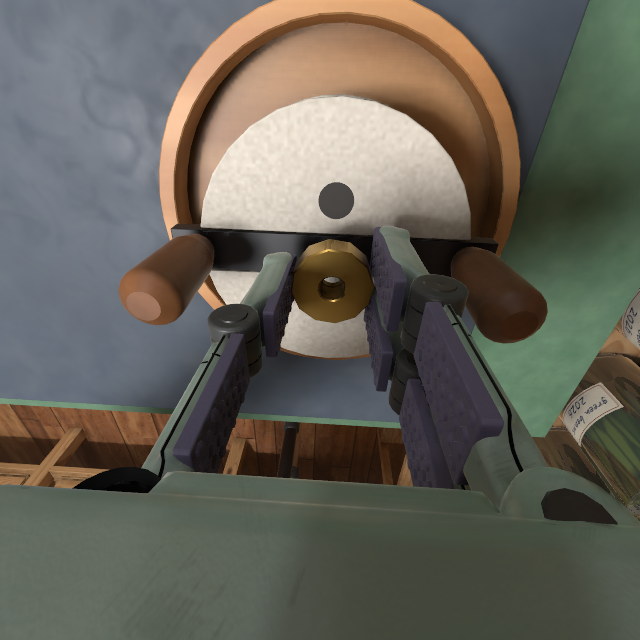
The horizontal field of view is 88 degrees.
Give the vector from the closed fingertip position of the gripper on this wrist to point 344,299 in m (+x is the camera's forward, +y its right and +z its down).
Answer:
(0.007, 0.005, 0.002)

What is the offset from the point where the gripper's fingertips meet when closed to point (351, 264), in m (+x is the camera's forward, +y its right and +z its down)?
(-0.002, 0.008, -0.011)

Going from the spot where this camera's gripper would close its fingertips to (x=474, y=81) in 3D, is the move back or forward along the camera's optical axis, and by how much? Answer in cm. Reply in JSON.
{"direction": "forward", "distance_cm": 2.9}

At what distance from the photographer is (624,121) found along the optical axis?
0.209 meters

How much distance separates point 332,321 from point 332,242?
3.3 centimetres

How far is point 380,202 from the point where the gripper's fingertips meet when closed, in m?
0.051

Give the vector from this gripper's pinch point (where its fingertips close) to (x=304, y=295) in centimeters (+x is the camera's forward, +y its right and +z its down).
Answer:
(0.6, -1.1, 0.0)

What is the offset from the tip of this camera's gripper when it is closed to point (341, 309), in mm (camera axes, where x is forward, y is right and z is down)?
(9, 4, 6)

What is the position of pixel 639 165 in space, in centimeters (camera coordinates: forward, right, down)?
(22.1, 21.3, -10.3)

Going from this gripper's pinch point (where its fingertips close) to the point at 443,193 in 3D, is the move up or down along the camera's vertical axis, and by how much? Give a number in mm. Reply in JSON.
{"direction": "up", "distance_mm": 45}

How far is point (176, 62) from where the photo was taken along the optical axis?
19.3 cm

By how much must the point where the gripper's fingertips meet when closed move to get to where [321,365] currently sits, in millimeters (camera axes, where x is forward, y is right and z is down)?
(184, -3, 53)

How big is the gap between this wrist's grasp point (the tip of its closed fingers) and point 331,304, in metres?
0.009

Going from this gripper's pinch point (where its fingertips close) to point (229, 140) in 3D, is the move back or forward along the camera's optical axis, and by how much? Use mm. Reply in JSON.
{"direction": "forward", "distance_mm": 66}

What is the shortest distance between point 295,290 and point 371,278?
1.22 inches

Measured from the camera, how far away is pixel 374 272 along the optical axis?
126 mm

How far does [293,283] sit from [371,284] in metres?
0.031

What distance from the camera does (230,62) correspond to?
16.5 centimetres

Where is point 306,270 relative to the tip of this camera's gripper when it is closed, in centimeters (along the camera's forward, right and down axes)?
(0.0, -1.0, -0.9)

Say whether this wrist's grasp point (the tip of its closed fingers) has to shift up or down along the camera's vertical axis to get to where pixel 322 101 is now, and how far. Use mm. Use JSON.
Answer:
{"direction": "up", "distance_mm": 74}
